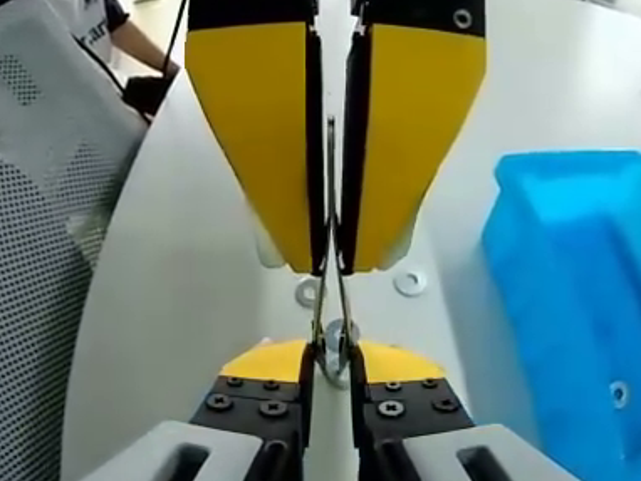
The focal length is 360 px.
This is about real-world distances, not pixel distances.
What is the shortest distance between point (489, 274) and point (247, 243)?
0.13 m

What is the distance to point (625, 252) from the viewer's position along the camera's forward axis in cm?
16.1

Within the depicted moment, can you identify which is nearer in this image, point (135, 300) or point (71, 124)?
point (135, 300)

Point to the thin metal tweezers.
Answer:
(331, 275)

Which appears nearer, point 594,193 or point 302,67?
point 302,67

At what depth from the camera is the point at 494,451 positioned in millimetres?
55

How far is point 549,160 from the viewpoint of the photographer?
14.3 cm

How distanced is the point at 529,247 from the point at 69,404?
0.742 ft

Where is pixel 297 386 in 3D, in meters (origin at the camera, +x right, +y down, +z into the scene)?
(-0.006, 0.037, 0.084)

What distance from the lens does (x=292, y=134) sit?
0.182 ft

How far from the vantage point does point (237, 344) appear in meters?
0.15

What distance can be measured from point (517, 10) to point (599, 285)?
0.51m

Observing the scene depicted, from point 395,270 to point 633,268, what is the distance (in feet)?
0.50

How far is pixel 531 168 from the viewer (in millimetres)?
143

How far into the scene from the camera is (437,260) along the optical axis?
0.18m

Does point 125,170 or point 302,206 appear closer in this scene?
point 302,206

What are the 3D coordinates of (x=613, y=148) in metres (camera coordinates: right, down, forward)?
(0.252, -0.068, 0.221)

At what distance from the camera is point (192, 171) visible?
22.2cm
